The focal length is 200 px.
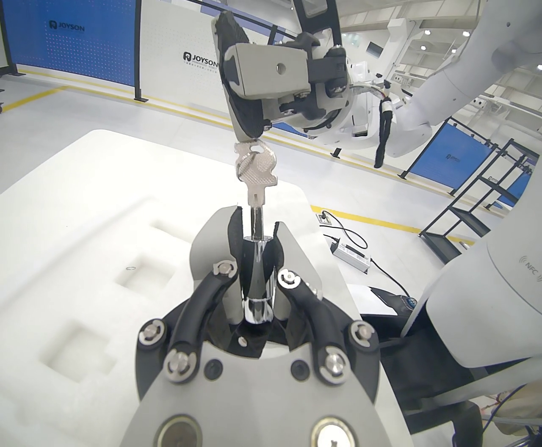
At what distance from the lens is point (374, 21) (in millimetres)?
3850

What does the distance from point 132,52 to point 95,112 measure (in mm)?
917

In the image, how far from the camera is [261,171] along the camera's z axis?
0.368 feet

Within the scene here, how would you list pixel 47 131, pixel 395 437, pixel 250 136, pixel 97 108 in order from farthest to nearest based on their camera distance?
pixel 97 108 → pixel 47 131 → pixel 395 437 → pixel 250 136

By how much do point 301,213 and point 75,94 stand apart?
307.8 cm

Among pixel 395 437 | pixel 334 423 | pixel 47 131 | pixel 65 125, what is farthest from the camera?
pixel 65 125

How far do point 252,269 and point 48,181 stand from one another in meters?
0.426

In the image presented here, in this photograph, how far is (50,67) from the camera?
2.153m

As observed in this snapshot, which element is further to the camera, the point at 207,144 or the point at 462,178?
the point at 462,178

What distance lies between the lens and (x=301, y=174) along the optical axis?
95.07 inches

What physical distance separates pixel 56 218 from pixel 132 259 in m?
0.153

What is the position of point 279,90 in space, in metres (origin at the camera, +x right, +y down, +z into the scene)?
(0.010, -0.065, 0.095)

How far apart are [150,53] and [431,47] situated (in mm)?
4958

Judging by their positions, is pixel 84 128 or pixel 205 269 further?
pixel 84 128

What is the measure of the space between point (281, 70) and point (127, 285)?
249 millimetres

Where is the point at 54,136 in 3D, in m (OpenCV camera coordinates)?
(-1.568, -0.699, 1.435)

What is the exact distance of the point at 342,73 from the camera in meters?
0.110

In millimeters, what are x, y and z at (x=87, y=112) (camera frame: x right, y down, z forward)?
(-1690, -1126, 1867)

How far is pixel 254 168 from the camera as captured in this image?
0.112 metres

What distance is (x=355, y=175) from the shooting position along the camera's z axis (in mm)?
2949

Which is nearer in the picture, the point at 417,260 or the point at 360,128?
the point at 360,128

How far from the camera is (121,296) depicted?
20.6cm

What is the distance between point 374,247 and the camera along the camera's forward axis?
1.723 m
